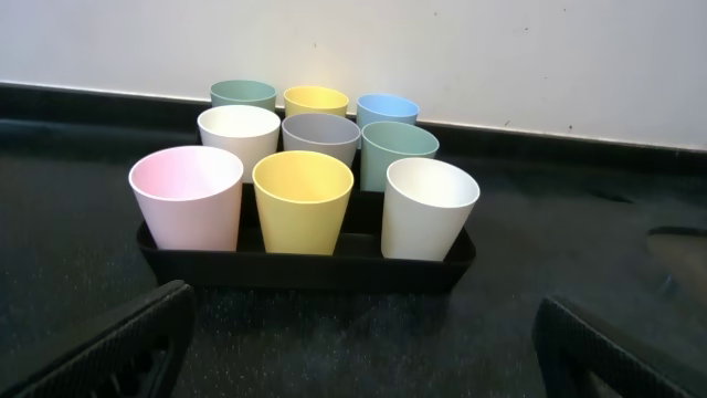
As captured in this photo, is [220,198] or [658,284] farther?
[658,284]

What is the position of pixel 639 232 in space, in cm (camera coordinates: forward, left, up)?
(45.7, -37.6, -4.2)

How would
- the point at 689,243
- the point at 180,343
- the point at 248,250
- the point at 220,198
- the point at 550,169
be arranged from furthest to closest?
the point at 550,169 > the point at 689,243 > the point at 248,250 > the point at 220,198 > the point at 180,343

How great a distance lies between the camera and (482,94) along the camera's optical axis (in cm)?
52.8

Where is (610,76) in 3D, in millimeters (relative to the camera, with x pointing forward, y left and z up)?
(522, -387, 181)

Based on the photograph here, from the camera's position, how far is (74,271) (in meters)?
0.286

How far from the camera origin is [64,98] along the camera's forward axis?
1.605 feet

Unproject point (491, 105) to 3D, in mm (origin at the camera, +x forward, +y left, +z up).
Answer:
(537, -216, 142)

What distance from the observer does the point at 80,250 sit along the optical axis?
1.002 feet

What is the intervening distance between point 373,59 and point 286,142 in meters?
0.219

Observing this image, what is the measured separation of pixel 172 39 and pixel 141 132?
0.135 meters

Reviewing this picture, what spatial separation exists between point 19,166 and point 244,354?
363mm

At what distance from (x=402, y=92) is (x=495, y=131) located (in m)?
0.159

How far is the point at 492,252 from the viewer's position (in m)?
0.383

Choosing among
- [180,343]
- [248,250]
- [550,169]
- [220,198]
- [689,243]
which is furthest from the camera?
[550,169]

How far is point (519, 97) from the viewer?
0.530 metres

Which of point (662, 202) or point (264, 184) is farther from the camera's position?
point (662, 202)

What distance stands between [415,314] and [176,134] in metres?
0.418

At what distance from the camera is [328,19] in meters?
0.471

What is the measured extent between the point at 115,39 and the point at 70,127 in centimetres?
13.7

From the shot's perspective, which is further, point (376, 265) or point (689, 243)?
point (689, 243)

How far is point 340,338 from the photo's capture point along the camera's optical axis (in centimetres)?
26.7

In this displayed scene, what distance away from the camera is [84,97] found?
491 millimetres
